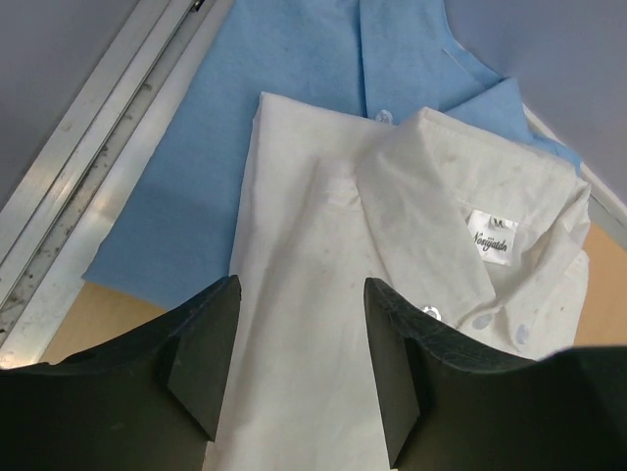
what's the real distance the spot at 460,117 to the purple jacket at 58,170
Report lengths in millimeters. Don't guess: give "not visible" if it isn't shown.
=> not visible
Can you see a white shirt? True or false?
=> true
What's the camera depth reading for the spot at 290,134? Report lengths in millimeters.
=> 190 millimetres
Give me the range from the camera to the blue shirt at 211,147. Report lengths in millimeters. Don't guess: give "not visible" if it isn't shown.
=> 188 millimetres
